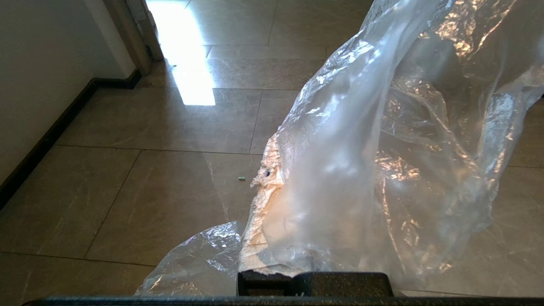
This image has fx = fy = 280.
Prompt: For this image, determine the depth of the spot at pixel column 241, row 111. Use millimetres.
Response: The range from the camera to the spot at pixel column 241, row 111 is 1153 mm.

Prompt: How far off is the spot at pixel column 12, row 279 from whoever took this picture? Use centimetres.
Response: The camera is separated from the spot at pixel column 12, row 279 by 75.5 cm.

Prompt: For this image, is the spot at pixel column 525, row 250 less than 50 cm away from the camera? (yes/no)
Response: no

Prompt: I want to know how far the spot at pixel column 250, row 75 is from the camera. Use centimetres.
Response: The z-distance from the camera to the spot at pixel column 250, row 75 is 132.0 cm.

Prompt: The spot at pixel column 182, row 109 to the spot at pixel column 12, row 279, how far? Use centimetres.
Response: In the real scene, the spot at pixel column 182, row 109 and the spot at pixel column 12, row 279 are separated by 74.9 cm, point to point.

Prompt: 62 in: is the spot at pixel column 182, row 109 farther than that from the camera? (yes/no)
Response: no

